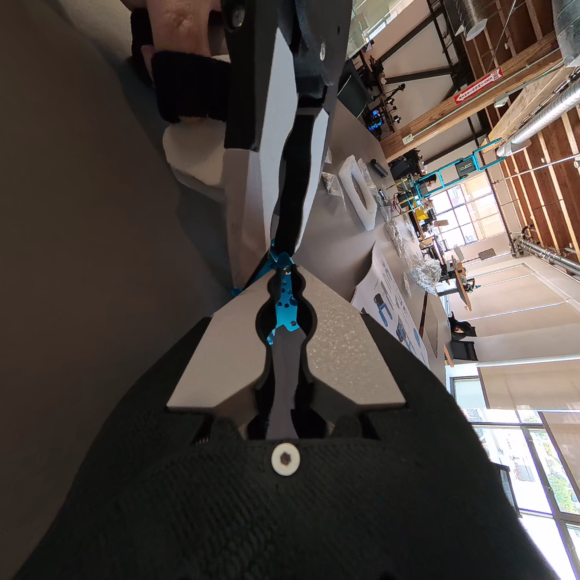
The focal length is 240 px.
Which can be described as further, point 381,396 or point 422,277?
point 422,277

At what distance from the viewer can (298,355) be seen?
18.8 centimetres

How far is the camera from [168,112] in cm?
11.2

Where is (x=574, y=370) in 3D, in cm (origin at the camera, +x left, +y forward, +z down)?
(-442.6, 378.7, 125.7)

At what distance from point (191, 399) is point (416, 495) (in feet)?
0.18

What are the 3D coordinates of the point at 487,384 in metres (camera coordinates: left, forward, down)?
(-3.461, 4.273, 1.658)

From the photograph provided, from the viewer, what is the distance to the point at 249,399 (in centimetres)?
6.9

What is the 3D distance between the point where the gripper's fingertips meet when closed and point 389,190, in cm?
81.0

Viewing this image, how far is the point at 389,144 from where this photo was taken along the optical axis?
3.51 m

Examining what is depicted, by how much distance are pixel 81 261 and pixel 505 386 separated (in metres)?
5.70

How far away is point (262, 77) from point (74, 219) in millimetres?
91

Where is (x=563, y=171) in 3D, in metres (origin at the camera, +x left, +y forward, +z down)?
(-5.209, 4.628, -2.250)

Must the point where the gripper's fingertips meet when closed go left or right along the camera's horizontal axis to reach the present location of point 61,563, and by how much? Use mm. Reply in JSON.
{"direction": "left", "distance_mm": 34}

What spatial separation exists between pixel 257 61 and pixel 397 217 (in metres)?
0.82

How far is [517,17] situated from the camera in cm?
401.4

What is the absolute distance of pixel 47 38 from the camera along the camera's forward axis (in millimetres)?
110

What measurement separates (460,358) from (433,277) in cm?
287.0

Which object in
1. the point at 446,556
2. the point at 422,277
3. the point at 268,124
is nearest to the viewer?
the point at 446,556

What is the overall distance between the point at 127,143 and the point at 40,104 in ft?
0.11

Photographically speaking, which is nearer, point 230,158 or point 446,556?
point 446,556

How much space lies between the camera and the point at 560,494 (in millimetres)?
2629

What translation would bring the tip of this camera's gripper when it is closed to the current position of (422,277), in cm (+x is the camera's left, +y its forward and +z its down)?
(-42.1, 61.5, -2.7)

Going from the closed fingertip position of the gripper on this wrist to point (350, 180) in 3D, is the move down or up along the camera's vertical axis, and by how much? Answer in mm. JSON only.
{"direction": "up", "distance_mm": 171}

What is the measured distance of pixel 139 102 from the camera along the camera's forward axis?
139 mm

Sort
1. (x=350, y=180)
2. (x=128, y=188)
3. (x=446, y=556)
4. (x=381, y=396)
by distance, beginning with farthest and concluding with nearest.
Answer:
(x=350, y=180) → (x=128, y=188) → (x=381, y=396) → (x=446, y=556)

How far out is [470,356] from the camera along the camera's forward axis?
3068mm
